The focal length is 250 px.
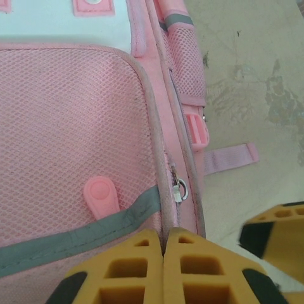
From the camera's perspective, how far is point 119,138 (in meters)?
0.130

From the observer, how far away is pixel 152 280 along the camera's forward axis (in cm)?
6.0

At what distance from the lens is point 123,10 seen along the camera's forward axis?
16.0cm

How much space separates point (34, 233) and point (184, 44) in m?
0.144

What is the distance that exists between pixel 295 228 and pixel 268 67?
0.316 meters

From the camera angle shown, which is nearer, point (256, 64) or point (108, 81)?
point (108, 81)

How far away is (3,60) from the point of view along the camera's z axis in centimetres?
13.3

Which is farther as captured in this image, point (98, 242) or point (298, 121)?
point (298, 121)

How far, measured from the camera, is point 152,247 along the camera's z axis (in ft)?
0.250

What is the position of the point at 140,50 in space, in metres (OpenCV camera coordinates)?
(-0.007, -0.064, 0.156)

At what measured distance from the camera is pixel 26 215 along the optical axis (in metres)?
0.113

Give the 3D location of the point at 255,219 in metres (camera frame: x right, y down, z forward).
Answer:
(0.063, 0.041, 0.148)

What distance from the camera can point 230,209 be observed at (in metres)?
0.285

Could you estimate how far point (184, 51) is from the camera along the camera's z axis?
0.168 m

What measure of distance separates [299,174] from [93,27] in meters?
0.350

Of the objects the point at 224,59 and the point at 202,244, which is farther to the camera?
the point at 224,59

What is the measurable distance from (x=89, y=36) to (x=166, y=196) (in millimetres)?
109
